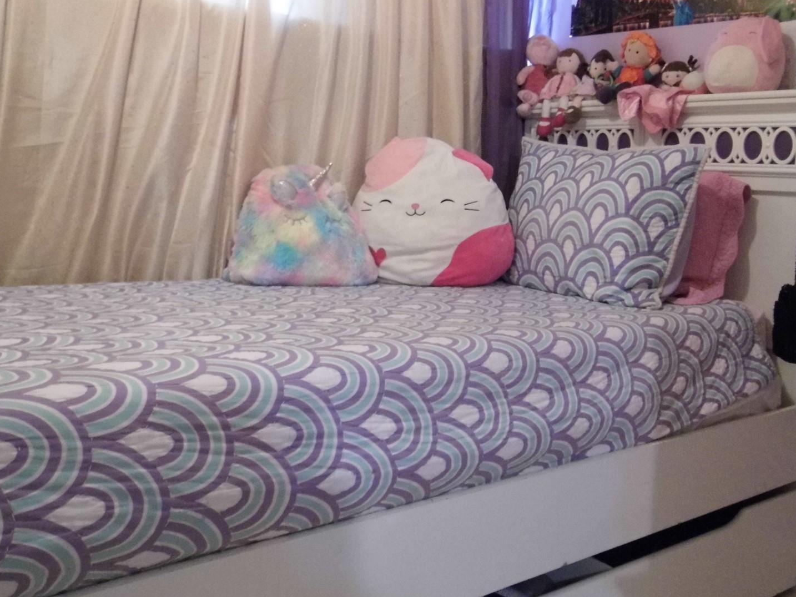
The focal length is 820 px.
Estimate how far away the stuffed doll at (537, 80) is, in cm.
273.9
